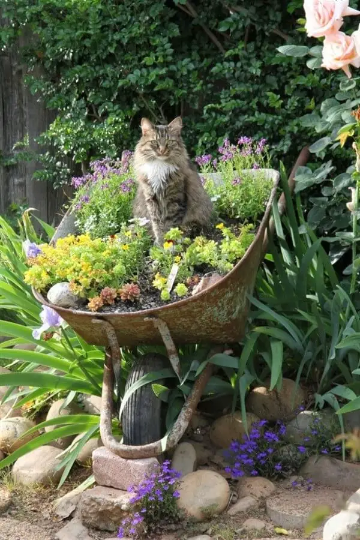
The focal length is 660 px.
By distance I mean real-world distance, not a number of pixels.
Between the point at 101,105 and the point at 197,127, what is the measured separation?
0.75m

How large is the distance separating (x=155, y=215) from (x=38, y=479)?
1281 mm

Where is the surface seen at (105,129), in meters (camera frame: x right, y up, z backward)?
(-0.52, 0.98, -4.59)

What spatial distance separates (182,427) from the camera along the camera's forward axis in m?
2.46

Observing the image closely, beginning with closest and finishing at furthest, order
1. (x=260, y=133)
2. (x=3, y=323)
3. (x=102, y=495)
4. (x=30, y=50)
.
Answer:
(x=102, y=495) → (x=3, y=323) → (x=260, y=133) → (x=30, y=50)

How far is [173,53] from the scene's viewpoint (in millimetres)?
4531

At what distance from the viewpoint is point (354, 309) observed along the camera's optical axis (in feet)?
9.62

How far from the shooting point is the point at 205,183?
3.61m

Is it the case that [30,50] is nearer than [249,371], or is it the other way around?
[249,371]

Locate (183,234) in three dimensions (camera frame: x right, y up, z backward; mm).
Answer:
(18, 166, -3096)

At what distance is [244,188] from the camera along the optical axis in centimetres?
335

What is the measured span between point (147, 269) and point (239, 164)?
98 cm

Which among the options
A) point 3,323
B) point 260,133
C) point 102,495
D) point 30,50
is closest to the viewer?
point 102,495

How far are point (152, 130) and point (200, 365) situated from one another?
114 centimetres

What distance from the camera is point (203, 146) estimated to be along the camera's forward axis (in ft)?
14.6

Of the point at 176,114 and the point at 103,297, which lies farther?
the point at 176,114

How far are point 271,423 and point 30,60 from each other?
342 centimetres

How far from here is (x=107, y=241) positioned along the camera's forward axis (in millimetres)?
3189

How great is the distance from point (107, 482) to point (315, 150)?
1964 mm

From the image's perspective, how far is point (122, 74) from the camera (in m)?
4.65

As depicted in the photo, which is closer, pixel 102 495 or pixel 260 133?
pixel 102 495

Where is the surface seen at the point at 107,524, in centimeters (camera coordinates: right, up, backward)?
(-27, -95, -243)

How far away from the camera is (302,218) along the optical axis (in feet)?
11.3
